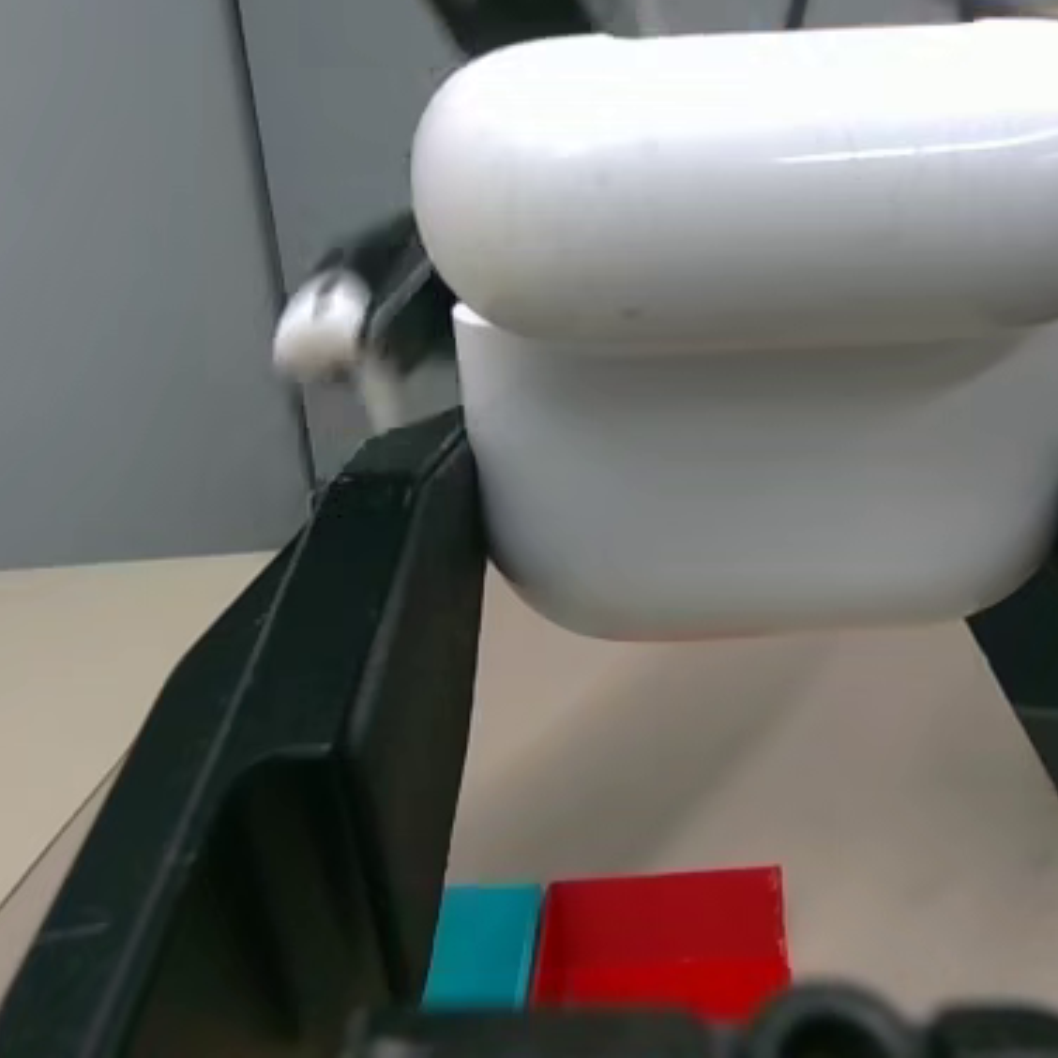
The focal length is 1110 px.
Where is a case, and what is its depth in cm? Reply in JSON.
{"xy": [783, 324], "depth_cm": 7.6}
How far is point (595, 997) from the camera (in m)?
0.31
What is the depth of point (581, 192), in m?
0.07
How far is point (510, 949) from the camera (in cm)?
31.5
